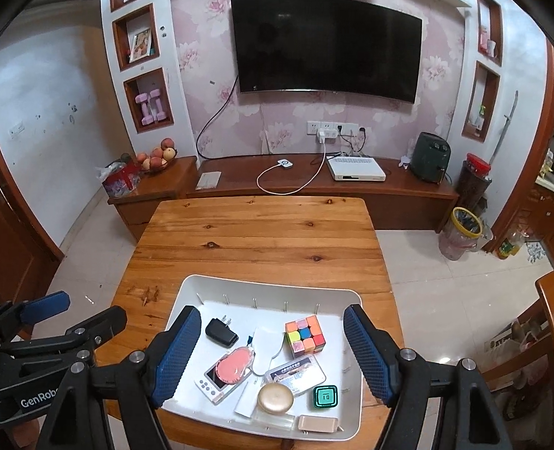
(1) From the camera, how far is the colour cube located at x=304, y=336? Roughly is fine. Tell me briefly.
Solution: I'd estimate 324 mm.
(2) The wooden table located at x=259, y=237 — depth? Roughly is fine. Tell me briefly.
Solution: I'd say 553 mm.
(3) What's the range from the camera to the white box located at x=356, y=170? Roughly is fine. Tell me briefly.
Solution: 1223 mm, roughly.
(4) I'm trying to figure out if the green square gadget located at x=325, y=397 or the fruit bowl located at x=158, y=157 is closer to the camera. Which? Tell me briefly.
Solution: Looks like the green square gadget.
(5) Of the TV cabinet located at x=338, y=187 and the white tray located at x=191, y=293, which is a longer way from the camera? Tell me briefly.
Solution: The TV cabinet is further away.
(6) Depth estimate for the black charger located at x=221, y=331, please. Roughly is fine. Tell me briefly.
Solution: About 360 mm from the camera.
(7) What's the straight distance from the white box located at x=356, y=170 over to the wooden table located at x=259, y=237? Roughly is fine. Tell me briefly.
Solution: ~895 mm
